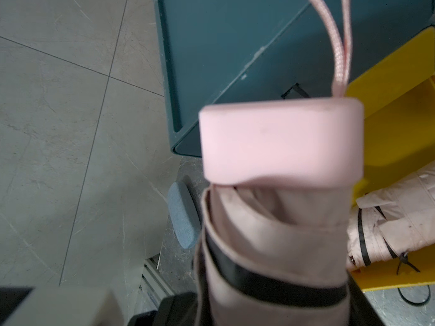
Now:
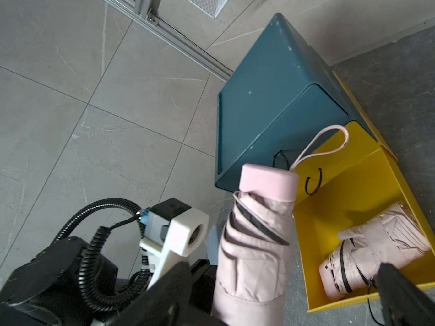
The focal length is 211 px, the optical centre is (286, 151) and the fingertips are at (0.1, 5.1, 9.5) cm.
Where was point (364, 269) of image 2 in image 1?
[394, 243]
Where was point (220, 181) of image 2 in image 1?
[182, 143]
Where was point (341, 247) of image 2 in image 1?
[358, 214]
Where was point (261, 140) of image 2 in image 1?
[264, 62]
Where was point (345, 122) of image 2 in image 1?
[417, 28]
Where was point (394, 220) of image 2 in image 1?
out of view
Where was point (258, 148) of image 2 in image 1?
[256, 79]
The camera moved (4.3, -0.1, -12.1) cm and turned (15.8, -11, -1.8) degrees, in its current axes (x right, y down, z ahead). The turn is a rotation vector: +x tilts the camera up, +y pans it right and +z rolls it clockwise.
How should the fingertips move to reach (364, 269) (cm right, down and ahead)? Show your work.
In image 1: (394, 243)
Lens distortion: small
Without the rotation = (394, 243) rotated by (-15.8, 11, 1.8) degrees = (478, 352)
Parallax in x = 478 - 364 = 114 px
Pixels from centre = 478 - 286 = 192 px
Depth = (focal length * move right - pixels from centre * move ahead) / parallax = (211 * 4.3 - 192 * (-12.1)) / 114 = (907.3 - (-2323.2)) / 114 = 3230.5 / 114 = 28.3 cm
Right of the camera ~ 10.5 cm
Down from the camera ~ 14.8 cm
Offset = (right, down, depth) - fingertips = (10.5, 14.8, 28.3) - (0.1, 5.1, 9.5) = (10.4, 9.7, 18.8) cm
Between the fingers? no
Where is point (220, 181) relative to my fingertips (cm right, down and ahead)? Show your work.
In image 1: (182, 143)
Lens distortion: small, but non-square pixels can throw off triangulation
Depth by eye ~ 28.3 cm
Right of the camera ~ -8.8 cm
Down from the camera ~ 3.8 cm
Offset = (right, down, depth) - fingertips = (-8.8, 3.8, 28.3) - (0.1, 5.1, 9.5) = (-8.9, -1.3, 18.8) cm
Between the fingers? no
